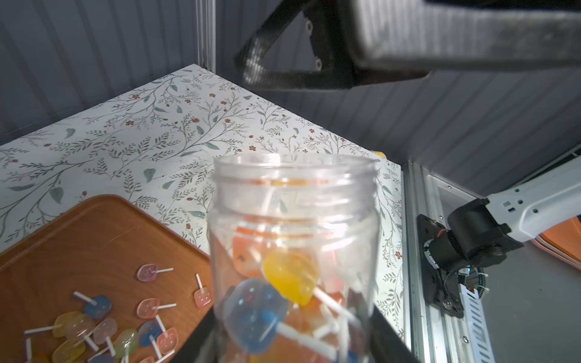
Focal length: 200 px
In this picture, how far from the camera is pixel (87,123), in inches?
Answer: 15.4 inches.
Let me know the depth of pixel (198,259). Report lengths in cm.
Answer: 30.0 centimetres.
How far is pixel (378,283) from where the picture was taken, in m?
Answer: 0.362 metres.
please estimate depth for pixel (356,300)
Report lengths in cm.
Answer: 6.3 centimetres.
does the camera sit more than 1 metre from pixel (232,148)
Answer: No.
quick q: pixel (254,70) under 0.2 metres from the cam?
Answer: Yes.
